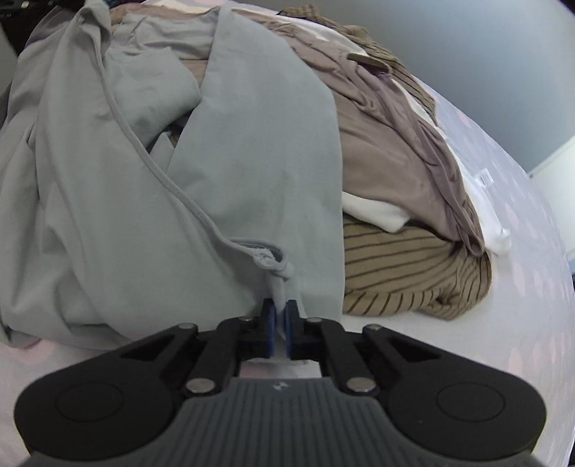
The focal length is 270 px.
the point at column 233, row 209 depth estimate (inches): 7
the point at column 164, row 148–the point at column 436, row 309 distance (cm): 27
